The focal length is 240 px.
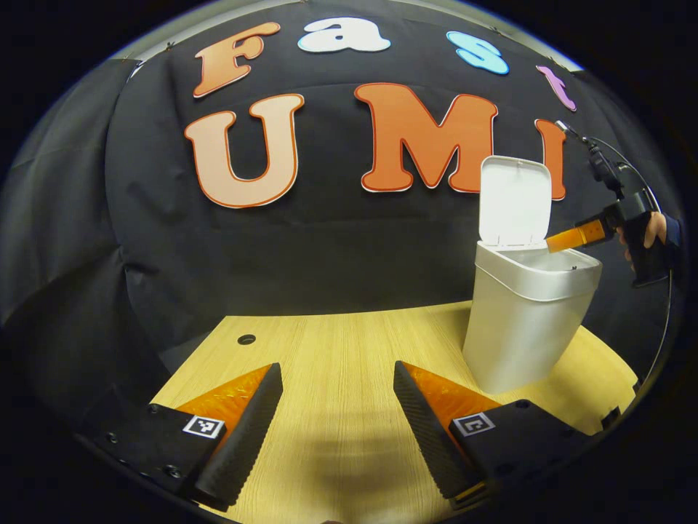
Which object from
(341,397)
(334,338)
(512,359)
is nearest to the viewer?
(512,359)

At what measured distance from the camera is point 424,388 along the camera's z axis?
106 millimetres

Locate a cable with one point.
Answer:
(650,191)

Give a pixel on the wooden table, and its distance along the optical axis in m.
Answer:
(337,364), 0.458 m

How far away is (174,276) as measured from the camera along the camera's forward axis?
0.50 metres

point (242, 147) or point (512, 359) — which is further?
point (242, 147)

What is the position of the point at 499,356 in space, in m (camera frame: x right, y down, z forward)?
(0.252, 0.175, 0.298)

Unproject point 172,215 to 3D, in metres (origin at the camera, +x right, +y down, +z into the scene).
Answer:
(-0.439, -0.138, 0.451)

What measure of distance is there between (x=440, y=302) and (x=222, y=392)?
64.4 centimetres

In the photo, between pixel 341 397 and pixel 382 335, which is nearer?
pixel 341 397

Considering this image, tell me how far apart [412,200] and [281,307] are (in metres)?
0.47

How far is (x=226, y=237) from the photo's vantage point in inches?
20.49

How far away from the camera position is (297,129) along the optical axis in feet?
1.36

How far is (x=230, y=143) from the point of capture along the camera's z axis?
403mm

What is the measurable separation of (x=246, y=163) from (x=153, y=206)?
270mm

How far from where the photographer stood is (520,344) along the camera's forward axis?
0.26m

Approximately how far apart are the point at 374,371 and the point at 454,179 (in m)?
0.52

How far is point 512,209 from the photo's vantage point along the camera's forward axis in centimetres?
37.9

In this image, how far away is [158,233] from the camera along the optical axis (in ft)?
1.43

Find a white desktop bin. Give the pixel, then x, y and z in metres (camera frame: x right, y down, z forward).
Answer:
(526, 312), at (0.247, 0.076, 0.245)
